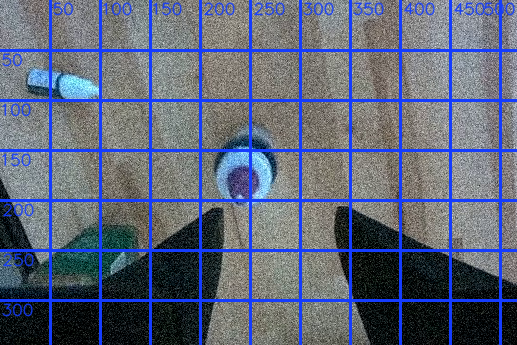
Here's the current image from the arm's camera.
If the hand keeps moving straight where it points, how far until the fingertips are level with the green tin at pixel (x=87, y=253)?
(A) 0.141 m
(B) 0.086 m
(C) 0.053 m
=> B
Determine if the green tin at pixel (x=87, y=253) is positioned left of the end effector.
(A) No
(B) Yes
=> B
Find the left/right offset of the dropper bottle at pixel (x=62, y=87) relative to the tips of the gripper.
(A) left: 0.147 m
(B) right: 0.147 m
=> A
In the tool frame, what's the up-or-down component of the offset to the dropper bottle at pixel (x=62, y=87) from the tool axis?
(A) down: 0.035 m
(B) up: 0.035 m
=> B
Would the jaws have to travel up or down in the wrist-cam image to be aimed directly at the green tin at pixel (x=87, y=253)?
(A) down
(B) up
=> A
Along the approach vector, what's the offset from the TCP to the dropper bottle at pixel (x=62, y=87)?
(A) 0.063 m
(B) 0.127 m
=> B
